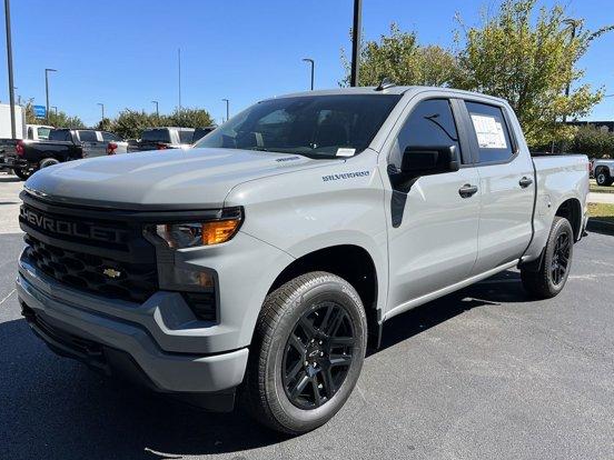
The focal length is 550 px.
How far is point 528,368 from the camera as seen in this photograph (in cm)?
394

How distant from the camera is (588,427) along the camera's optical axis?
3129 mm

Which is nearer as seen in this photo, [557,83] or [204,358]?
[204,358]

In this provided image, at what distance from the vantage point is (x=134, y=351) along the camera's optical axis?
241 centimetres

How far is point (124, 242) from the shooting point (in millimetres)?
2453

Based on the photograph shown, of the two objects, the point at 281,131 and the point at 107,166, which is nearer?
the point at 107,166

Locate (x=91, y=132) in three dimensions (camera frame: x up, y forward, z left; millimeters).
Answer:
(4054, 22671, 8967)

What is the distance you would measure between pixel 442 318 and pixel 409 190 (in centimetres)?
200

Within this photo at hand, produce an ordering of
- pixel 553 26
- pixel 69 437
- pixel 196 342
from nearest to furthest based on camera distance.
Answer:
pixel 196 342 < pixel 69 437 < pixel 553 26

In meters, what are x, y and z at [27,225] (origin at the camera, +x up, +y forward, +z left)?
(0.03, 3.10, 1.59)

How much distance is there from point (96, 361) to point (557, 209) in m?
4.66

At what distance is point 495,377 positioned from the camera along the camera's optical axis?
377cm

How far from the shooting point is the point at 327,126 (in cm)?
368

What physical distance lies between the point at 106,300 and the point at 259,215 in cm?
82

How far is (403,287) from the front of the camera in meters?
3.49

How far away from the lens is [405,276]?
3478 mm

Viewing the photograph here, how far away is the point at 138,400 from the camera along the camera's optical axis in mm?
3320

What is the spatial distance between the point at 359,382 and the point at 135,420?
4.67ft

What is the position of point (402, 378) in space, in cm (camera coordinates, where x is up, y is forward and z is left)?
(-99, 369, -64)

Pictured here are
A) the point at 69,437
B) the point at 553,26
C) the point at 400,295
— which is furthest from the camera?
the point at 553,26

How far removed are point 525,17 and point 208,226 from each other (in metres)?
13.5

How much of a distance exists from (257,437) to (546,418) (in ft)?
5.50

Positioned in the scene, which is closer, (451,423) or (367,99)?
(451,423)
